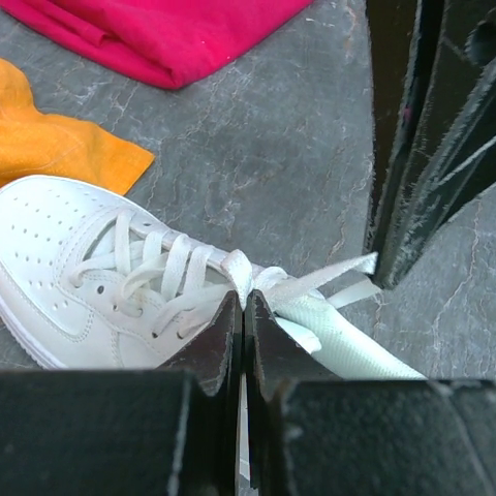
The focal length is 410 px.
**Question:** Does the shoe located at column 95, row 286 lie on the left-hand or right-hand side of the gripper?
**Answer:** left

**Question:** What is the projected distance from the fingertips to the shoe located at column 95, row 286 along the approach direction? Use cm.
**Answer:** 2.7

